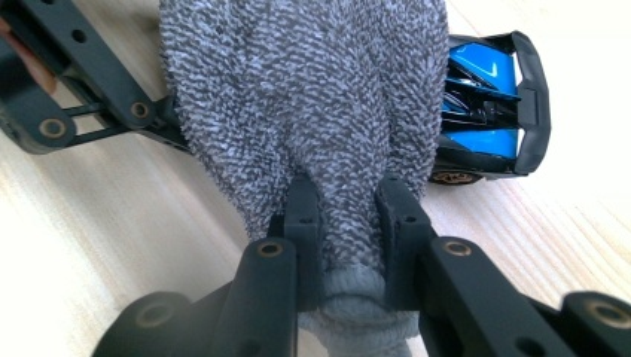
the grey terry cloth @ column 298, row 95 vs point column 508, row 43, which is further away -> Looks like point column 508, row 43.
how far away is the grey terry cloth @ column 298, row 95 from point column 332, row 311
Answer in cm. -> I'd say 5.9 centimeters.
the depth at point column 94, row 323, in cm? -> I'd say 12.0 centimeters.
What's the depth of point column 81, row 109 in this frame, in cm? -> Its depth is about 8.8 centimeters.
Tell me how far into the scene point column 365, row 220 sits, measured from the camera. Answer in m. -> Point column 365, row 220 sits about 0.088 meters away.
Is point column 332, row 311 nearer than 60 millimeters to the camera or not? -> No.
